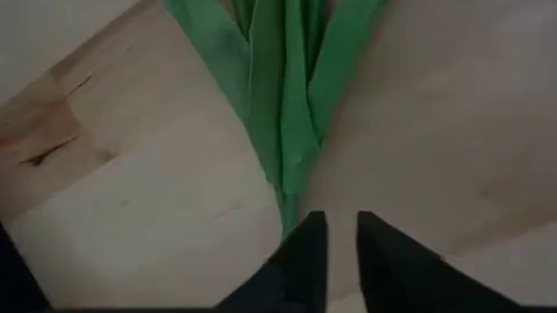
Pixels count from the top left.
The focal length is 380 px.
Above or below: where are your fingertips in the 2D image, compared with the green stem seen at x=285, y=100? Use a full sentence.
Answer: In the 2D image, the fingertips are below the green stem seen at x=285, y=100.
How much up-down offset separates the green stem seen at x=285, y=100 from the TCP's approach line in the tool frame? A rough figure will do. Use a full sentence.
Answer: In the gripper frame, the vertical correction needed to align with the green stem seen at x=285, y=100 is 3 cm up.
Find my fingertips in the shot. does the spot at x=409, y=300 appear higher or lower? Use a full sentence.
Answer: The spot at x=409, y=300 is lower in the shot.
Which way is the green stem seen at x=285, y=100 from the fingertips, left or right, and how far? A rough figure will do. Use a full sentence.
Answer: Lining my fingers up with the green stem seen at x=285, y=100 takes a sideways move of 2 cm to the left.
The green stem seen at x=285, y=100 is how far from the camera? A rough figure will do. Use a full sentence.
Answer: Relative to the camera, the green stem seen at x=285, y=100 sits at a depth of 14 cm.
